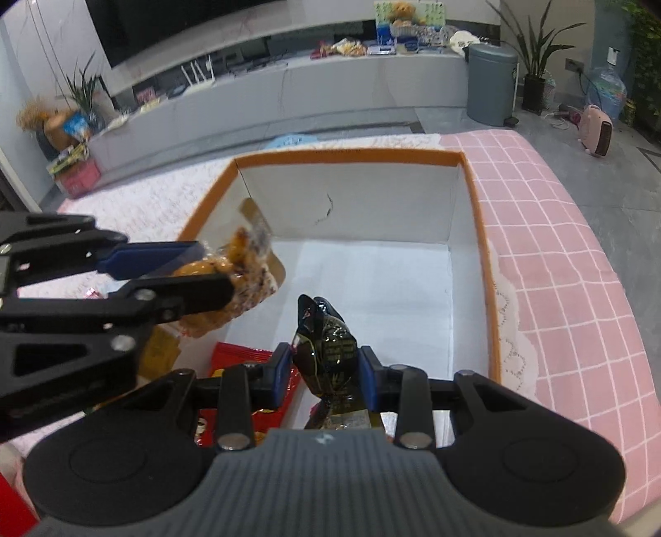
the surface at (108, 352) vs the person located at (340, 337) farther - not in the image
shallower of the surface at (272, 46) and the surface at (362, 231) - the surface at (362, 231)
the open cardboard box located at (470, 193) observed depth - 7.6 inches
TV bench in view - yes
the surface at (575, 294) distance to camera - 9.5 inches
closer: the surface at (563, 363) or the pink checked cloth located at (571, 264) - the surface at (563, 363)
